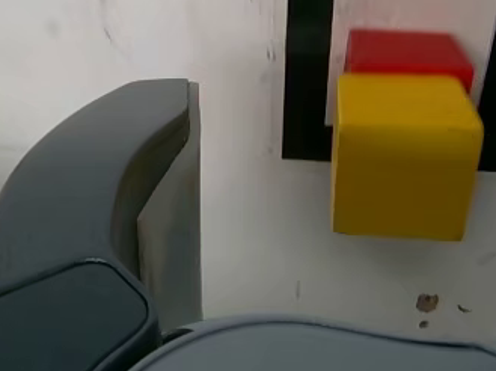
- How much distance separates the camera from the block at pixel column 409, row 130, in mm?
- 174 millimetres
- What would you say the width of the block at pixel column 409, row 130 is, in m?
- 0.042 metres
